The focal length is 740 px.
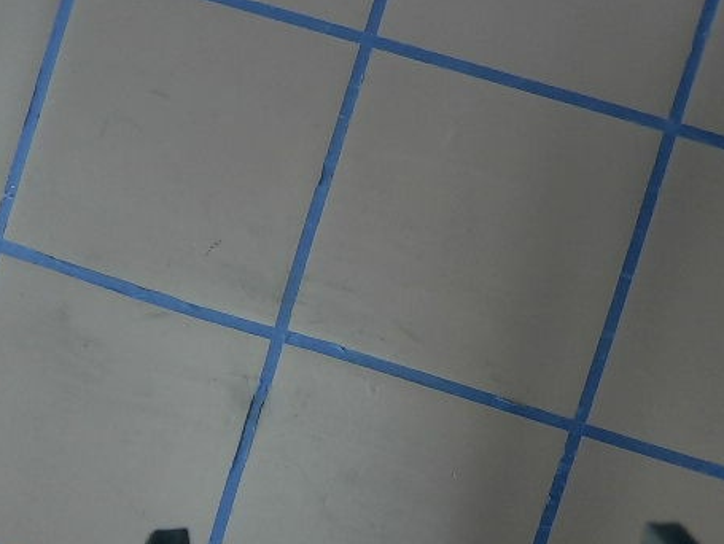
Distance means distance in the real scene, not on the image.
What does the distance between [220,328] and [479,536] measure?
25.8 centimetres

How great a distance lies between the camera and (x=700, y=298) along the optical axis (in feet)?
1.83

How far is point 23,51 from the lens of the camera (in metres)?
0.58

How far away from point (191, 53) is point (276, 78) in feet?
0.23

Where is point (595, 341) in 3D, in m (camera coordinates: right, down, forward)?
(0.178, 0.053, 0.561)

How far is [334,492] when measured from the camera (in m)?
0.57

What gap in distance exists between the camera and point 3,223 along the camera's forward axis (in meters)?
0.59

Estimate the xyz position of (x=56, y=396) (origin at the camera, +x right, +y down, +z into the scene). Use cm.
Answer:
(-24.4, 10.0, 58.5)

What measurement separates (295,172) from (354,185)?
0.05m

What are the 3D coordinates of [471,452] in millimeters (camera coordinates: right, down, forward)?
(84, 139, 567)

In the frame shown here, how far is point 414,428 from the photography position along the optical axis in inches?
22.41

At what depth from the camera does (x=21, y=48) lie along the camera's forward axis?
1.917 ft

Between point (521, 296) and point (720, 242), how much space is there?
6.03 inches

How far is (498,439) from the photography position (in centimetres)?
56.6

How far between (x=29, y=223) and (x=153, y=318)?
0.414ft

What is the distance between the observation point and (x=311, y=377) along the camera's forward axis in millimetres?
573

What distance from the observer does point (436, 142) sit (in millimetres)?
567

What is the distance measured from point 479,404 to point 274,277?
18.7 centimetres
